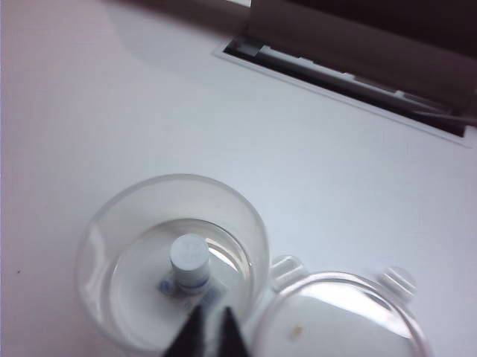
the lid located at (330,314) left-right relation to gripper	right
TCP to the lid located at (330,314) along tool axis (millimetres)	144
